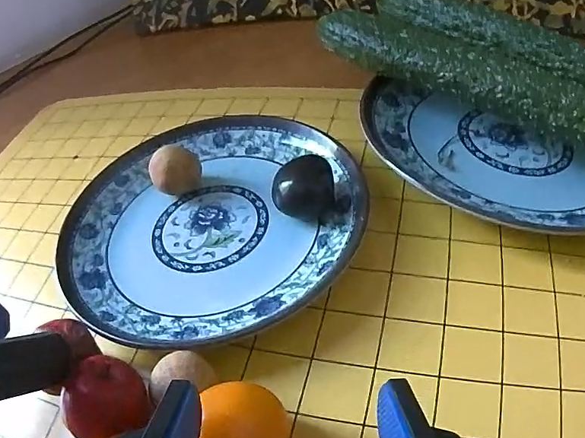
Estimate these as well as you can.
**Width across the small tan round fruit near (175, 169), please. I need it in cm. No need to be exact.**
3

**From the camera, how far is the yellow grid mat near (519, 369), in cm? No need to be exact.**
16

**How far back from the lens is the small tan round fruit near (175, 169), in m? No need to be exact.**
0.22

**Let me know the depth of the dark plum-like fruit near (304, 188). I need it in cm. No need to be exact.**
20

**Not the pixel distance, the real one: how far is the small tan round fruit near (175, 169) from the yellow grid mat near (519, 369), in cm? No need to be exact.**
18

